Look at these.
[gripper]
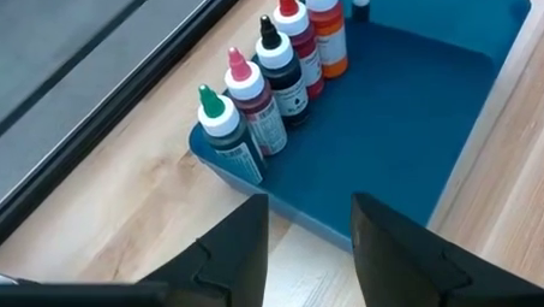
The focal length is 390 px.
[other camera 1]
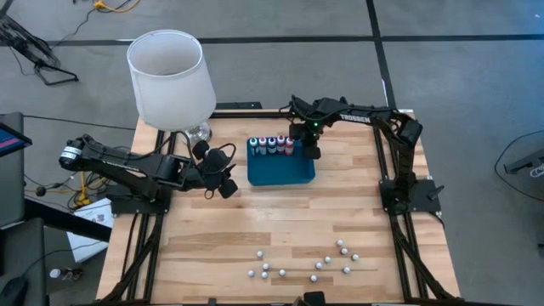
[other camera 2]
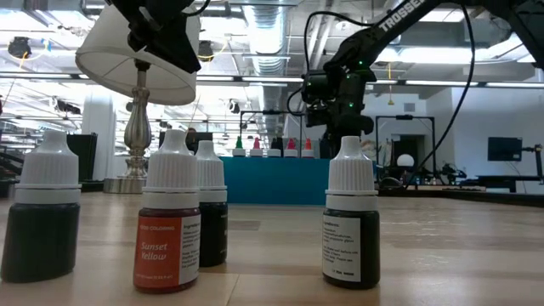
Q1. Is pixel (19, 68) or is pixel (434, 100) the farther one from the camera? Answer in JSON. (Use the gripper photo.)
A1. {"result": "pixel (19, 68)"}

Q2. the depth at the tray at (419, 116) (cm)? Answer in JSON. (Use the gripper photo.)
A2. {"result_cm": 35.2}

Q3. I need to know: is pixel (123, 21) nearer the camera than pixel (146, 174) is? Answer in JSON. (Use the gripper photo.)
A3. {"result": false}

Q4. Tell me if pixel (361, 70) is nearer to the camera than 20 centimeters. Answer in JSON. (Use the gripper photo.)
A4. {"result": false}

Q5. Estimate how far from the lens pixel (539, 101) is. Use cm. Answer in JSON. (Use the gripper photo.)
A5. {"result_cm": 33.3}

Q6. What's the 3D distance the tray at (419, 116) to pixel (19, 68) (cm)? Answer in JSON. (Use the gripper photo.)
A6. {"result_cm": 216.5}

